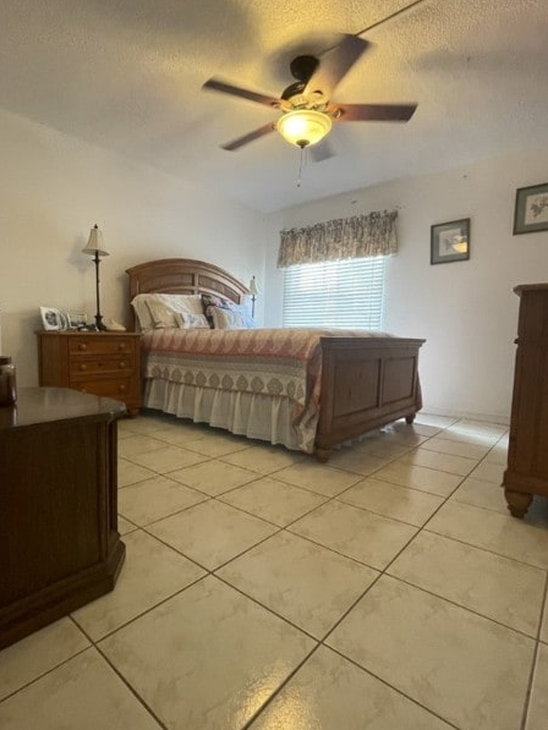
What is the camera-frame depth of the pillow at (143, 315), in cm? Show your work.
Edge pixels: (140, 293), (145, 332)
True span across the line of sight ≈ 36.1 cm
Span in the image = √((145 - 140)² + (332 - 293)²) = 39 px
Focal length ≈ 370 px
Distance from the camera = focal length × true span / span in the image = 370 × 36.1 / 39 = 342.5 cm
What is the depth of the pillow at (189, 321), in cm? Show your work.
Edge pixels: (174, 319), (206, 319)
True span across the line of sight ≈ 30.6 cm
Span in the image = 206 - 174 = 32 px
Distance from the camera = focal length × true span / span in the image = 370 × 30.6 / 32 = 353.8 cm
